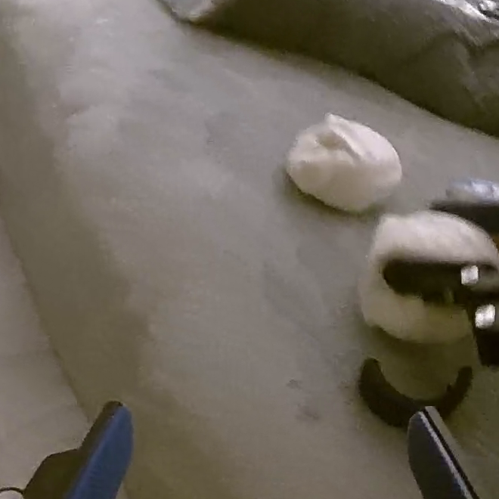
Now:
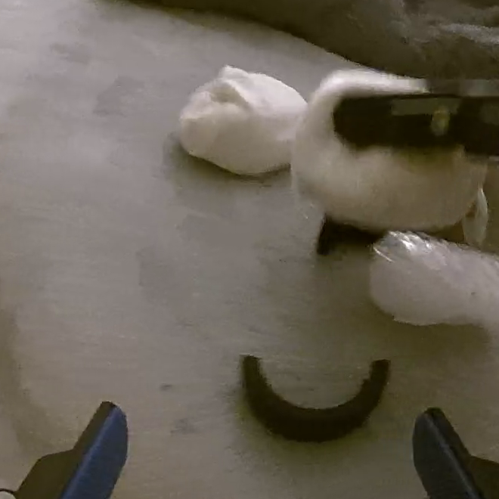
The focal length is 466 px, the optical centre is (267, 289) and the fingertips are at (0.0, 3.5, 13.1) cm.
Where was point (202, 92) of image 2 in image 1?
[307, 135]
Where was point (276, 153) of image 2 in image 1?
[373, 195]
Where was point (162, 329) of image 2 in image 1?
[287, 335]
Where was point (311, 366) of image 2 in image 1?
[415, 369]
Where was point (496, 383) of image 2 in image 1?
out of view
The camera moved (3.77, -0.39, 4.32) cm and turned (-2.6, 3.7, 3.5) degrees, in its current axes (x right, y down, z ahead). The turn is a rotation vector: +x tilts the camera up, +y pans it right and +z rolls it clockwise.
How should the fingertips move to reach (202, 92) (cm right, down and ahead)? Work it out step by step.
Match in image 1: (307, 135)
Lens distortion: too large to triangulate
Estimated depth ≈ 23.5 cm
Right of the camera ≈ -3.5 cm
Down from the camera ≈ -10.7 cm
From the fingertips = (right, down, depth) - fingertips = (-3.5, -10.7, 23.5) - (0.0, 3.5, 13.1) = (-3.5, -14.2, 10.4) cm
If I closed now, would that point be between the fingertips? no
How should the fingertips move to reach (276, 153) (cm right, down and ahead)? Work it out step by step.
Match in image 1: (373, 195)
Lens distortion: too large to triangulate
Estimated depth ≈ 22.4 cm
Right of the camera ≈ 0.4 cm
Down from the camera ≈ -6.8 cm
From the fingertips = (right, down, depth) - fingertips = (0.4, -6.8, 22.4) - (0.0, 3.5, 13.1) = (0.4, -10.3, 9.3) cm
If I closed now, would that point be between the fingertips? no
